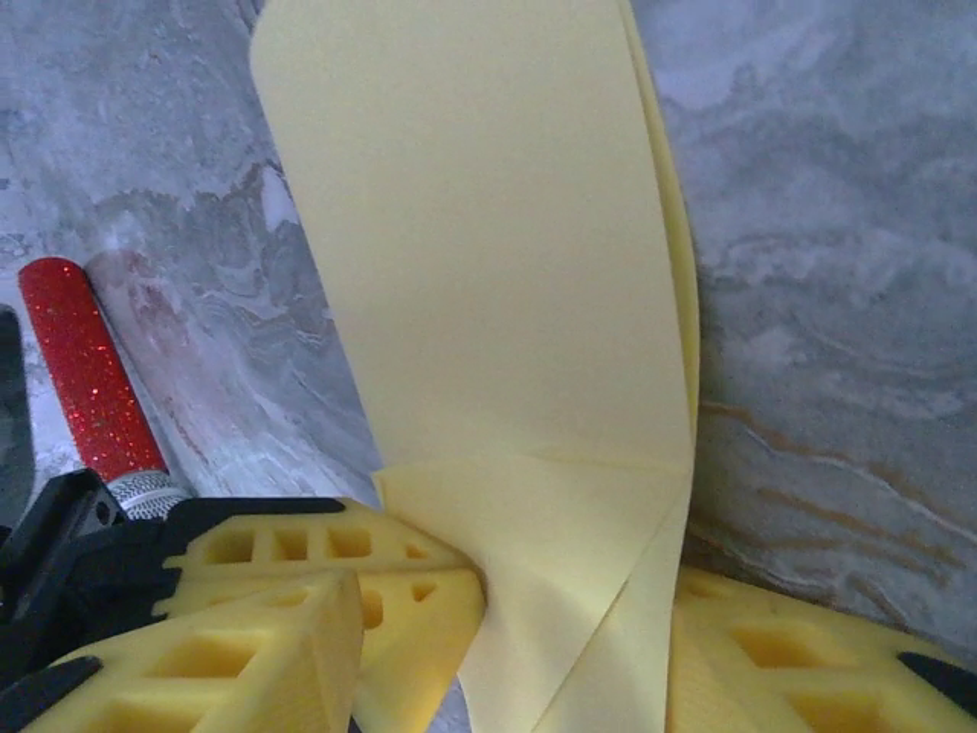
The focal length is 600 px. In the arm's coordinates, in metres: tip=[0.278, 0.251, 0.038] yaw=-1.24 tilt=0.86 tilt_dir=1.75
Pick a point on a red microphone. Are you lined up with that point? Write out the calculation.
Red microphone: pixel (107, 420)
Going straight down, the gripper lands at: (576, 545)
Gap right in the picture ≈ -0.328 m
Gap up in the picture ≈ -0.071 m, after correcting for the viewing angle (in raw pixels, the point is above the landing spot)
Picture right, in the arm's axes = (cos(yaw), sin(yaw)) = (cos(-1.24), sin(-1.24)) = (0.325, -0.946)
Picture up, in the arm's axes = (-sin(yaw), cos(yaw)) = (0.946, 0.325)
Move = gap right × picture right + gap up × picture up = -0.328 × (0.325, -0.946) + (-0.071) × (0.946, 0.325) = (-0.174, 0.287) m
Goal = tip + move = (0.278, 0.251) + (-0.174, 0.287) = (0.104, 0.538) m
Distance to move = √((-0.174)² + 0.287²) = 0.336 m
Lined up (within 0.02 m)? 0.336 ≥ 0.02, so no
